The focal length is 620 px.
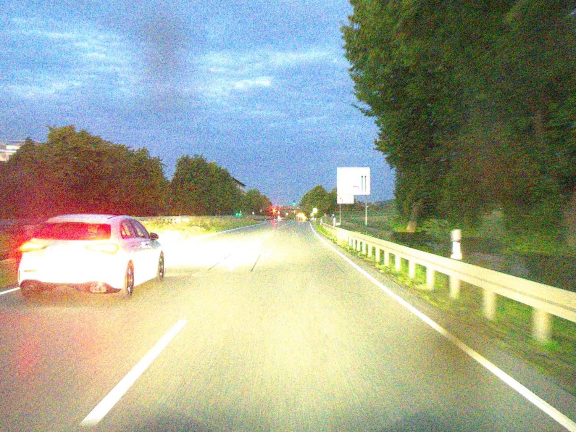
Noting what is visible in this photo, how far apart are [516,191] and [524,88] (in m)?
2.83

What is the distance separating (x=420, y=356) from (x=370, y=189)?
135 ft

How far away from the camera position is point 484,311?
9.97 metres

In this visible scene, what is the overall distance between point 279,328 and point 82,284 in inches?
119

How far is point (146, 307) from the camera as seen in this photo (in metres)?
9.84

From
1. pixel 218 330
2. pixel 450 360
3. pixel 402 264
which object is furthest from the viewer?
pixel 402 264

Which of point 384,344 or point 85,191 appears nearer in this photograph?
point 384,344

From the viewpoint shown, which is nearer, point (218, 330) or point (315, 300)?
point (218, 330)

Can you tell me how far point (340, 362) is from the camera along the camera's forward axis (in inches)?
251

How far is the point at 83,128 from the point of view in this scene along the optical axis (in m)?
60.7

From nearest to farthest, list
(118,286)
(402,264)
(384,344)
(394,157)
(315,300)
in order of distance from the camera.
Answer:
(384,344) → (118,286) → (315,300) → (402,264) → (394,157)

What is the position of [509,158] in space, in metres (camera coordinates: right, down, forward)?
(4.96, -1.23, 13.76)

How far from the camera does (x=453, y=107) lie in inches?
807

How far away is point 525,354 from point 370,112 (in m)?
22.9

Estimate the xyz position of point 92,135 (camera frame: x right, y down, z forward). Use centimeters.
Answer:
(-1991, -783, 6283)

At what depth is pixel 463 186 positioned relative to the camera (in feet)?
71.5

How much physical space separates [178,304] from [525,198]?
8.65 m

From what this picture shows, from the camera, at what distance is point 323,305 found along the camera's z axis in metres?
10.4

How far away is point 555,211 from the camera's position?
498 inches

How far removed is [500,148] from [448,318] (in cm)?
720

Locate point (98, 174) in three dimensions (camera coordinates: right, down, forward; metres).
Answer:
(-18.81, -3.87, 61.38)

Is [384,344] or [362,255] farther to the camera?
[362,255]

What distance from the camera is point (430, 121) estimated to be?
85.0 feet
